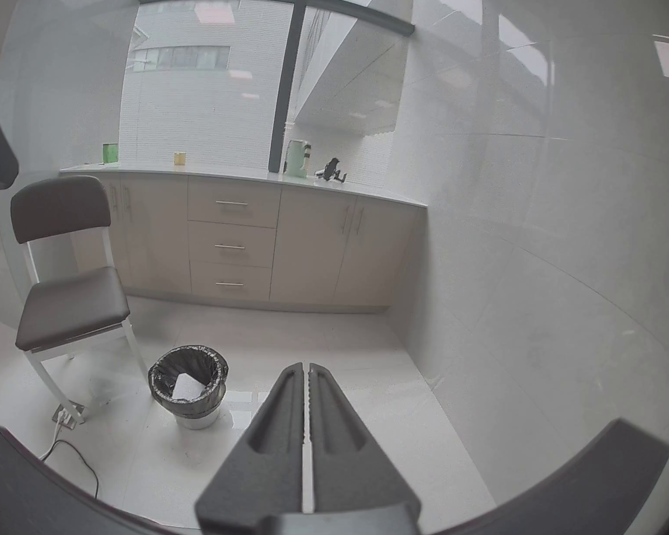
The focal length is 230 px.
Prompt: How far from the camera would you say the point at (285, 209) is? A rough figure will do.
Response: Approx. 104 centimeters

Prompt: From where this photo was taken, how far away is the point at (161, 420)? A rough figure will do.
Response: Approx. 61 centimeters

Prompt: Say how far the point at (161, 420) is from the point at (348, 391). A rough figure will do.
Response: Approx. 80 centimeters

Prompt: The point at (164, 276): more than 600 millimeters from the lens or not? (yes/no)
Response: Yes

